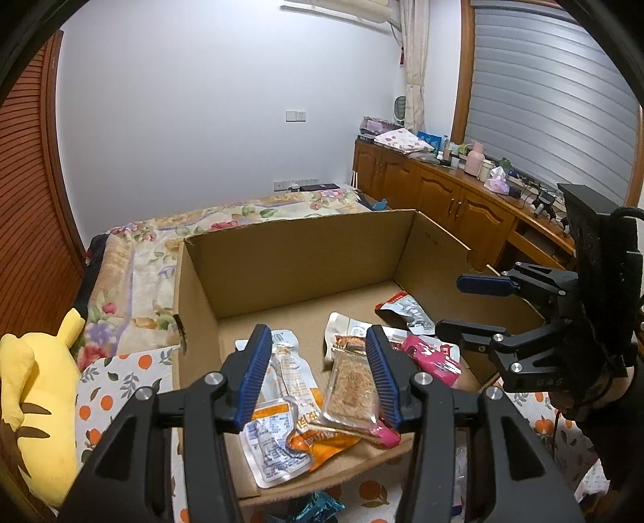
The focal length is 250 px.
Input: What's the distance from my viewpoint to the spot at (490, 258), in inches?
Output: 46
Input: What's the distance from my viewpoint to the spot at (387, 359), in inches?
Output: 3
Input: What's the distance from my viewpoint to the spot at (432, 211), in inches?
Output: 59
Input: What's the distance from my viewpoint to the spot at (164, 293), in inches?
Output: 27
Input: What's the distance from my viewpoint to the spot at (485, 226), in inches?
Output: 45
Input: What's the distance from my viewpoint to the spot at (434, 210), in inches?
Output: 59
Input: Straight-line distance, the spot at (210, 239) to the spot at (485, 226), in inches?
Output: 55
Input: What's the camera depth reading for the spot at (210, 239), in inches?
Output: 9
